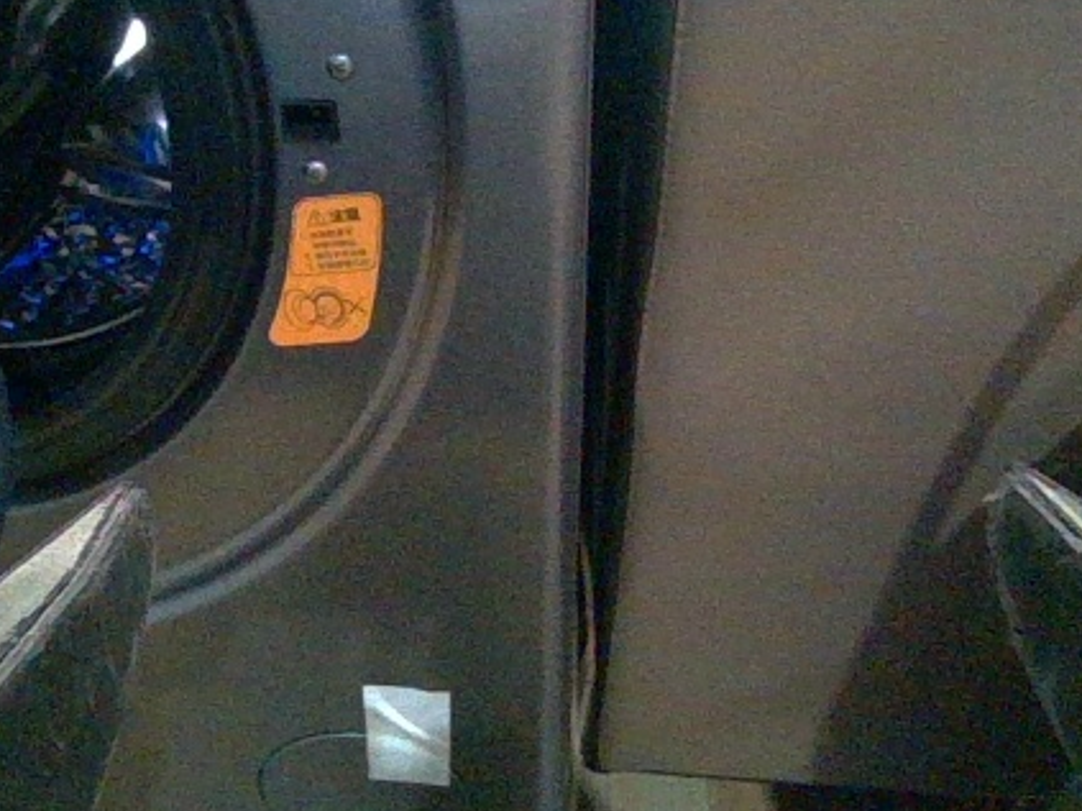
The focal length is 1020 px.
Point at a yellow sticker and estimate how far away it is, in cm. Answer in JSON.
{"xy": [328, 295], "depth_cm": 35.8}
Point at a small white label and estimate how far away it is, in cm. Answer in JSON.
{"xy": [407, 720], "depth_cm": 46.2}
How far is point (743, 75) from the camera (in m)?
0.32
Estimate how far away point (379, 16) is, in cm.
30.5
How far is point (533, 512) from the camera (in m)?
0.39
